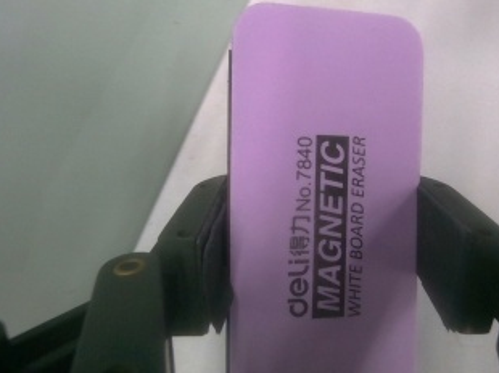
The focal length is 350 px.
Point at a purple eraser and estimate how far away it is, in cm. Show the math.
Location: (325, 68)
Edge pixels: (230, 188), (415, 192)
Span in pixels = √((415 − 230)² + (192 − 188)²) = 185 px
Physical span ≈ 4.4 cm
Distance from the camera = focal length × physical span / span in pixels = 350 × 4.4 / 185 = 8.3 cm
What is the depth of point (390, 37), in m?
0.084
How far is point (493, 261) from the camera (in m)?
0.067
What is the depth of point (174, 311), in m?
0.069
